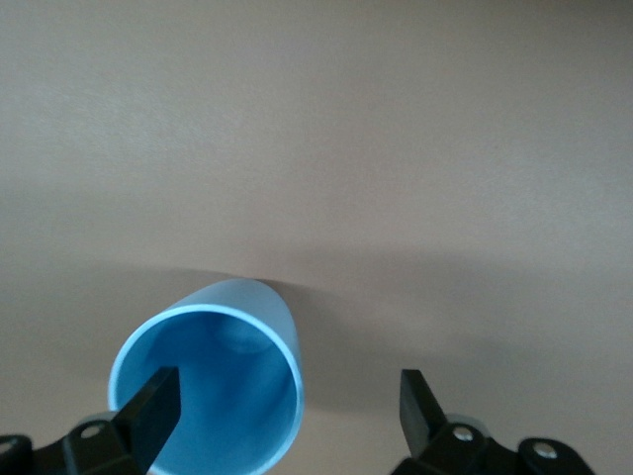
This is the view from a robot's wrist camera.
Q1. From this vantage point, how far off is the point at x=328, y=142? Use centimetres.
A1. 24.7

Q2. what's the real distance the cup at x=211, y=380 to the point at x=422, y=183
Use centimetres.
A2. 18.0

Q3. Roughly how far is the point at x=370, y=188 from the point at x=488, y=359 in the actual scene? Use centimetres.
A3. 14.6

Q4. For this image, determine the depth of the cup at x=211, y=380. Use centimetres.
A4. 22.4

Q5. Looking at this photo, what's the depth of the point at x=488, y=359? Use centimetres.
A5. 26.7

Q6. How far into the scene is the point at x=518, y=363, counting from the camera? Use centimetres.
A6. 26.8

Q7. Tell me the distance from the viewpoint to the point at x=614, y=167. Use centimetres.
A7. 25.5

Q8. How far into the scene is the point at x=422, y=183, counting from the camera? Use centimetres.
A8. 25.2

